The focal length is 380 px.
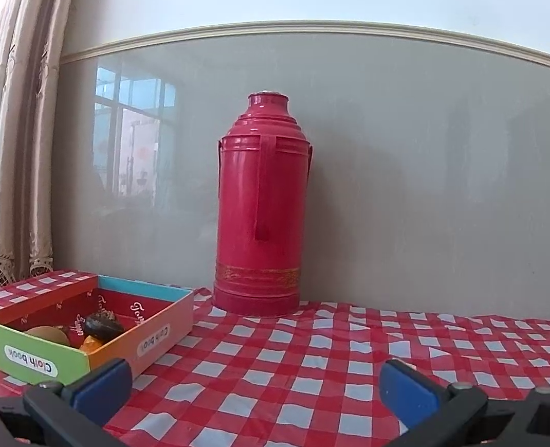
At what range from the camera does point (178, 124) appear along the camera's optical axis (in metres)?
0.784

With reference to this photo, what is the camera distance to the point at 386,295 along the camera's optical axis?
706 mm

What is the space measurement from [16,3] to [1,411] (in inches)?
42.49

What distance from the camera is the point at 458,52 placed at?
655 millimetres

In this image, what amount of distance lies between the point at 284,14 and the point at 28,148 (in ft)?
2.177

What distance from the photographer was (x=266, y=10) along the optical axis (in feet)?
2.440

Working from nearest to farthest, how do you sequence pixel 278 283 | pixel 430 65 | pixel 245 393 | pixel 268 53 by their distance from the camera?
pixel 245 393 → pixel 278 283 → pixel 430 65 → pixel 268 53

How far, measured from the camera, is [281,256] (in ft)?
1.994

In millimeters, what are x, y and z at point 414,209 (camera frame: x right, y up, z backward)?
(263, 32, -692)

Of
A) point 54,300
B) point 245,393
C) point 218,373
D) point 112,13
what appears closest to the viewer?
point 245,393

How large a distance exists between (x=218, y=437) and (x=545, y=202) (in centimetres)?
72.8

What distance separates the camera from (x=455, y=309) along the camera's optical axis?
677 mm

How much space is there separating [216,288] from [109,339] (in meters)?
0.279

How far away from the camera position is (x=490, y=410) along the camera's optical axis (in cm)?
7.5

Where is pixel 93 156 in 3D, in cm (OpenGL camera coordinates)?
(-42.7, 17.0, -83.3)

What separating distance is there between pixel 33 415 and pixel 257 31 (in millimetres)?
809

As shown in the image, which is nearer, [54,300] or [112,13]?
[54,300]

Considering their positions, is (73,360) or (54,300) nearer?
(73,360)

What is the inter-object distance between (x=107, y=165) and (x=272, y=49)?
0.453 m

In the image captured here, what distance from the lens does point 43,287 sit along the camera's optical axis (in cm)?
64.4

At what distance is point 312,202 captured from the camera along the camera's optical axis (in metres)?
0.732

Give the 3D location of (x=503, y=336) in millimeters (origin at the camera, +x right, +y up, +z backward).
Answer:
(389, -176, -542)

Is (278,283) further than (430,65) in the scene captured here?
No
